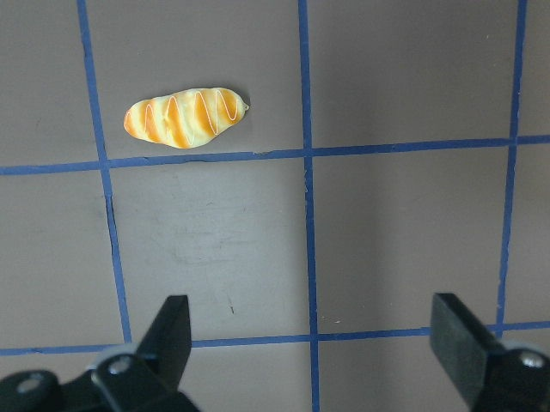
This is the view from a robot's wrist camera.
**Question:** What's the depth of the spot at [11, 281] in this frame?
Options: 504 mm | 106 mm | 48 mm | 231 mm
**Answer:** 504 mm

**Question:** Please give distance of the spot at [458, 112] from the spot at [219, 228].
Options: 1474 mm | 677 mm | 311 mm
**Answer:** 311 mm

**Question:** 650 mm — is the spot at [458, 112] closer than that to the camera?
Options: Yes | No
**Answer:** Yes

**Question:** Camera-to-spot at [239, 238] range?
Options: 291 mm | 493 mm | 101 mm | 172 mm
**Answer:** 493 mm

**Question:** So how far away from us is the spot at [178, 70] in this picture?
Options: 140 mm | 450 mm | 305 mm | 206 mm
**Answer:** 450 mm

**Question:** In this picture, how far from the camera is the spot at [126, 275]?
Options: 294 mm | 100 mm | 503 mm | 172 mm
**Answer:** 503 mm

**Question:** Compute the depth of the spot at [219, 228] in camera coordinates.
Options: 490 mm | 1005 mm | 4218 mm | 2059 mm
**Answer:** 490 mm

